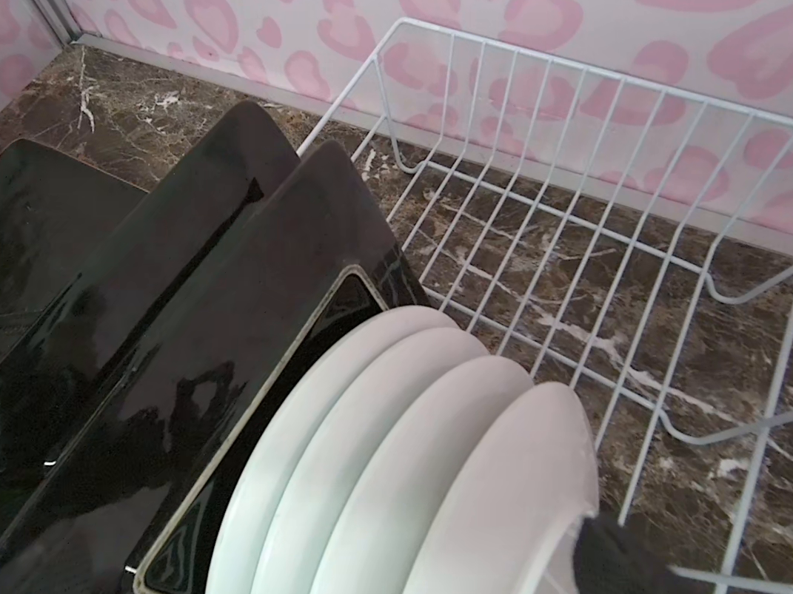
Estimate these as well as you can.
Q1. Distance of the dish rack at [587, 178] from the gripper fingertips?
Options: 17.4 inches | 8.6 inches
A1. 17.4 inches

Q2. Is the fingertip distance to the plate at [415, 465] shorter than 1.6 inches?
Options: No | Yes
A2. No

